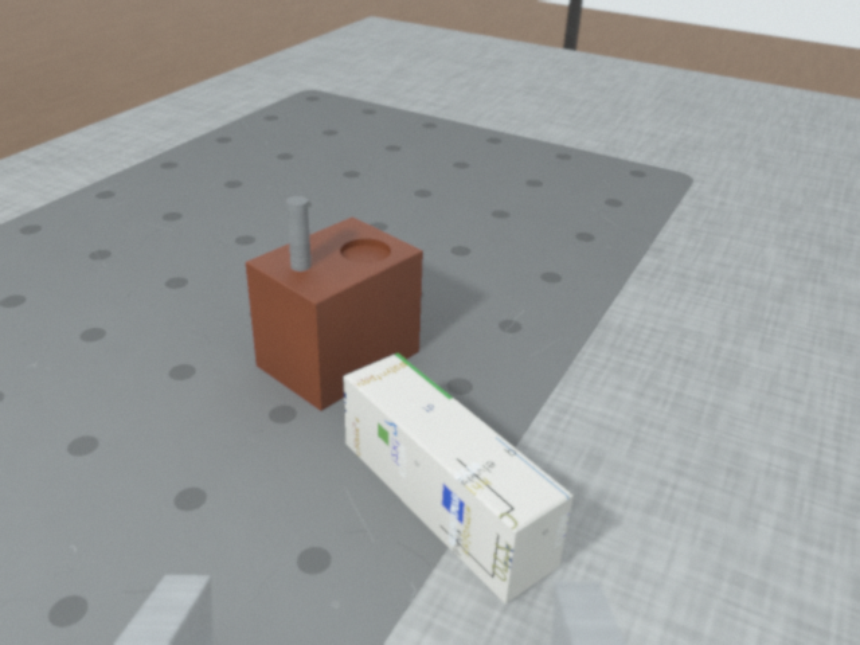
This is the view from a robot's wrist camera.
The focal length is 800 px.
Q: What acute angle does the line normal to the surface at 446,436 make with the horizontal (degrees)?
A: 90°.
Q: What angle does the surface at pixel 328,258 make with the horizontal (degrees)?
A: 0°.
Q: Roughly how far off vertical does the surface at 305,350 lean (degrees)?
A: 0°.
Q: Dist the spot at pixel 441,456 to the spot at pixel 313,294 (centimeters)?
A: 8.7 cm.
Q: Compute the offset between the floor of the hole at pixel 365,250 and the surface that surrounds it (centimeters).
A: 0.3 cm.
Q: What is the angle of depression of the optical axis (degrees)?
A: 34°.
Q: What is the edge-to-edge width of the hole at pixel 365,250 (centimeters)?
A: 2.2 cm.
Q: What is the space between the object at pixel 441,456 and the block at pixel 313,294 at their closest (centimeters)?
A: 2.4 cm.
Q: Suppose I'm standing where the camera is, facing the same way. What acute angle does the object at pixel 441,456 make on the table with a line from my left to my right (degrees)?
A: 52°.
